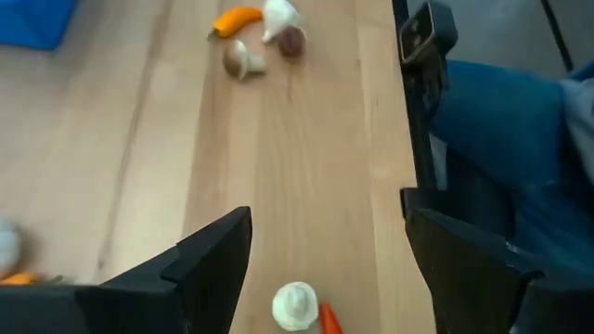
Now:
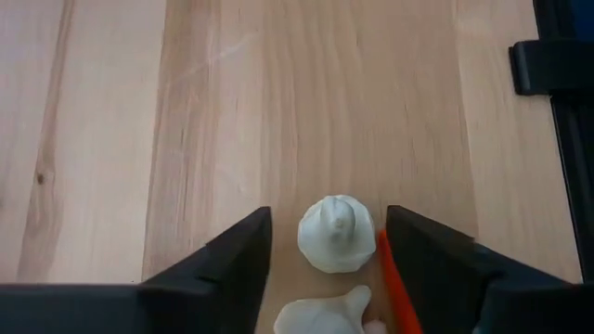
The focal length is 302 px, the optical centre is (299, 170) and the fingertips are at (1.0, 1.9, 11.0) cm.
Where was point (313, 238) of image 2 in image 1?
[282, 310]
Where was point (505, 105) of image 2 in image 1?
[397, 226]
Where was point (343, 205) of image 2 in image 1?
[301, 289]
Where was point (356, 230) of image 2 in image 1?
[309, 305]
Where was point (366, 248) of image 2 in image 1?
[313, 315]
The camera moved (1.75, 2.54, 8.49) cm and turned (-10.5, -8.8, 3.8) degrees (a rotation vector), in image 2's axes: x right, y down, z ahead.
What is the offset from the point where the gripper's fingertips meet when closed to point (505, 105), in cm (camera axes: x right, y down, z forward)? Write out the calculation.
Same point in image 1: (397, 226)
Lens distortion: small
Without the rotation = (397, 226) rotated by (10.5, 8.8, -3.8) degrees = (451, 163)
Parallax in y = 163 - 105 = 58 px
Pixels from centre = 163 - 170 = -7 px
Depth = (focal length · move down - pixels from centre · move ahead) / parallax = (302 · 2.54 - (-7) · 8.49) / 58 = (767.08 - (-59.43)) / 58 = 826.51 / 58 = 14.3 cm
Right of the camera = (x - centre x) · depth / focal length = (505 - 299) · 14.3 / 302 = 9.8 cm
Down from the camera = (y - centre y) · depth / focal length = (105 - 170) · 14.3 / 302 = -3.1 cm
Offset = (right, down, depth) - fingertips = (9.8, -3.1, 14.3) - (1.0, 1.9, 11.0) = (8.8, -5.0, 3.3) cm
Is that point where the fingertips would close? no
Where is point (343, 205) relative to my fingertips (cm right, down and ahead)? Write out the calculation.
Same point in image 1: (301, 289)
Lens distortion: small
Without the rotation = (301, 289) rotated by (10.5, 8.8, -3.8) degrees = (352, 228)
Parallax in y = 228 - 205 = 23 px
Pixels from centre = 228 - 170 = 58 px
Depth = (focal length · move down - pixels from centre · move ahead) / parallax = (302 · 2.54 - 58 · 8.49) / 23 = (767.08 - 492.42) / 23 = 274.66 / 23 = 11.9 cm
Right of the camera = (x - centre x) · depth / focal length = (343 - 299) · 11.9 / 302 = 1.7 cm
Down from the camera = (y - centre y) · depth / focal length = (205 - 170) · 11.9 / 302 = 1.4 cm
Offset = (right, down, depth) - fingertips = (1.7, 1.4, 11.9) - (1.0, 1.9, 11.0) = (0.7, -0.5, 0.9) cm
Is that point where the fingertips would close? maybe
